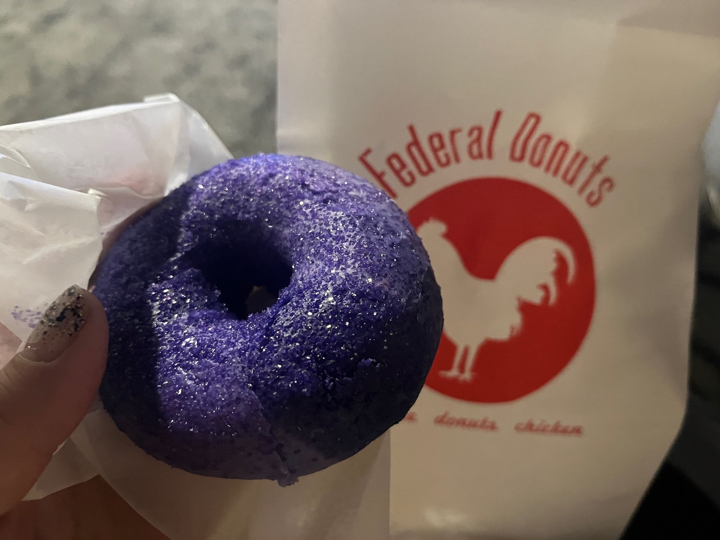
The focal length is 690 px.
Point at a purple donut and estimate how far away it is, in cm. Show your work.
Position in the image: (279, 345)
Edge pixels: (103, 402), (420, 244)
Size in pixels = √((420 - 103)² + (402 - 244)²) = 354 px
True size ≈ 8.0 cm
Distance = focal length × true size / size in pixels = 690 × 8.0 / 354 = 15.6 cm
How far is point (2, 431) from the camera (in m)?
0.14
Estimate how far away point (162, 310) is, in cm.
16.0
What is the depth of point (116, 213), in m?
0.19
